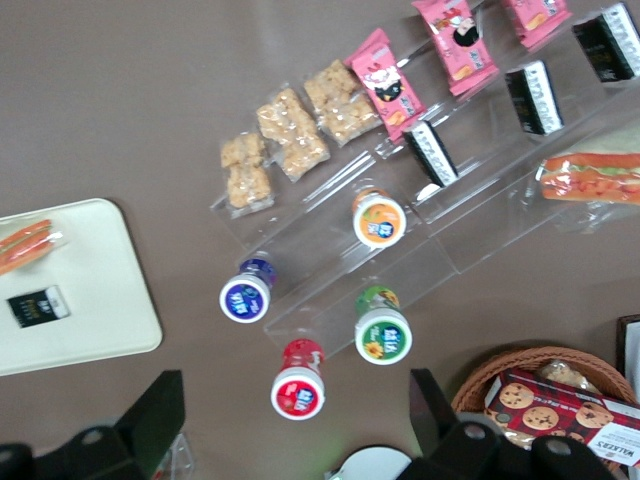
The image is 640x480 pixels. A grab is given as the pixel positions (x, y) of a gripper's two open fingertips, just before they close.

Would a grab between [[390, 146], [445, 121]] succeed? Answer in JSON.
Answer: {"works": true}

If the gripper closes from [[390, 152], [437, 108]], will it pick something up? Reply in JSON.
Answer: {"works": true}

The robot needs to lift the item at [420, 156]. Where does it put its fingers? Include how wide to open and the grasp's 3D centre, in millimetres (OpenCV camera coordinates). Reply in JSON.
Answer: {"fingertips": [[407, 166], [447, 140]], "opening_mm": 52, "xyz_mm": [118, -100, 442]}

